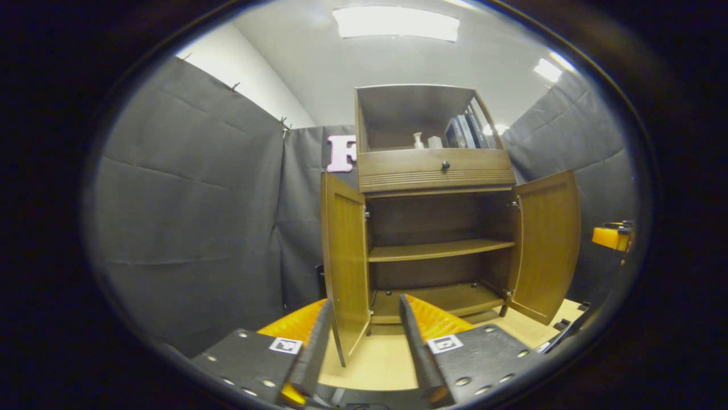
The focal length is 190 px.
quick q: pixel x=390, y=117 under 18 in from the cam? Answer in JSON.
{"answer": false}
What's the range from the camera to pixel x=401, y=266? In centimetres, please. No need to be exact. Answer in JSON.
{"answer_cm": 91}
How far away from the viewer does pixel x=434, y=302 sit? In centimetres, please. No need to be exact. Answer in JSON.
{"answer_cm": 67}
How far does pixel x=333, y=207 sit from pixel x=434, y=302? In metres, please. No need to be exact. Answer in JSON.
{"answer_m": 0.68}
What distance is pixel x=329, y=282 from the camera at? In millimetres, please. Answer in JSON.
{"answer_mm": 320}
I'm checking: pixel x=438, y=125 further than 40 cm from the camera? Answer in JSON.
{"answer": true}
